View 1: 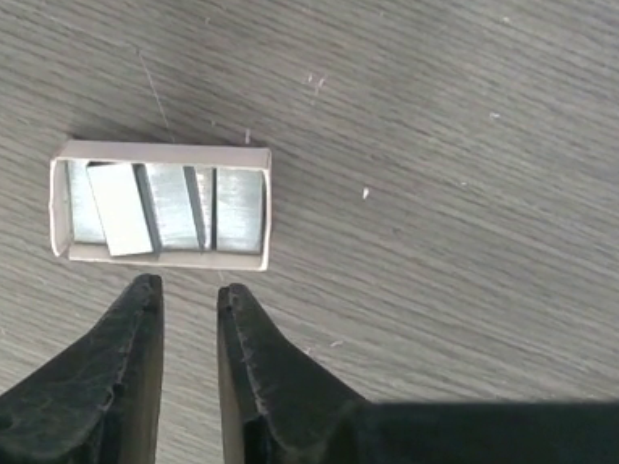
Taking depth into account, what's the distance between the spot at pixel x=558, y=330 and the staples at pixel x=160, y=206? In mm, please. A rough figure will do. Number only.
117
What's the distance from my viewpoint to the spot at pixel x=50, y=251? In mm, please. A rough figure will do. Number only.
197
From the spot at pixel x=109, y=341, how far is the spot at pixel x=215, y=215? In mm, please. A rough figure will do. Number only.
86
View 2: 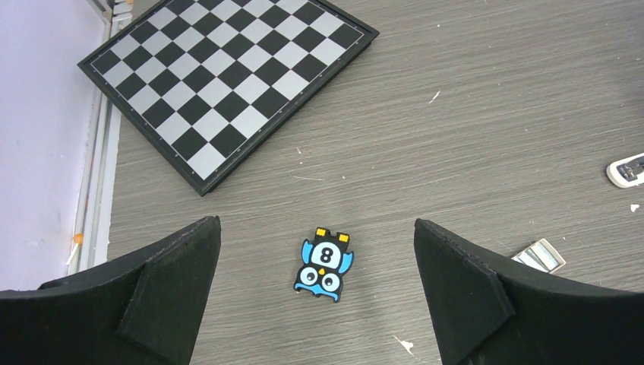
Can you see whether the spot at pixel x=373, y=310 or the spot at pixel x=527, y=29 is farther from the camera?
spot at pixel x=527, y=29
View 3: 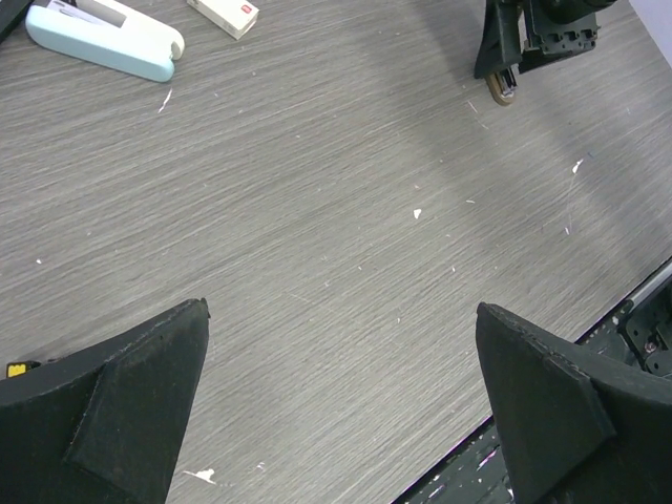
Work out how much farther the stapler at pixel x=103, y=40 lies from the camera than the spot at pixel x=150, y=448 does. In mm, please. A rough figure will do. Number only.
240
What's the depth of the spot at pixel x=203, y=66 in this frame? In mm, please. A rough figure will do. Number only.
398
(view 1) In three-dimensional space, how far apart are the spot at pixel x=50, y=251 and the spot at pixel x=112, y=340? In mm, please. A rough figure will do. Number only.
105
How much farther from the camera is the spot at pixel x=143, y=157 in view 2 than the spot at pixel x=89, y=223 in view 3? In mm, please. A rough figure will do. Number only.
93
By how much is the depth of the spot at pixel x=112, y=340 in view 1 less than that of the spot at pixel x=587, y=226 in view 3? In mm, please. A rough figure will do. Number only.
395
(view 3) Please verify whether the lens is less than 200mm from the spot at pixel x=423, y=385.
no
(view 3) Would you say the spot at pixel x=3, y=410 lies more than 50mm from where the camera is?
yes
